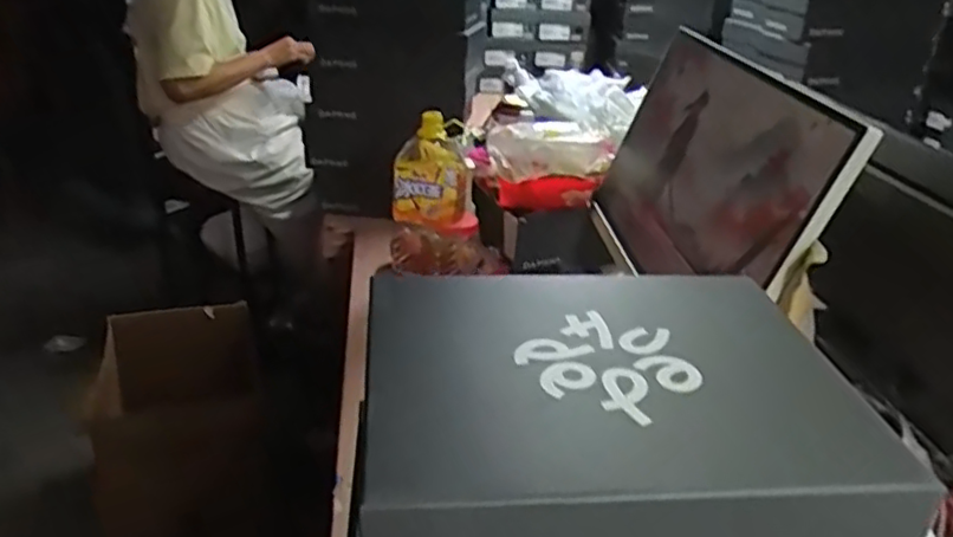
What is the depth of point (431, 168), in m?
1.135
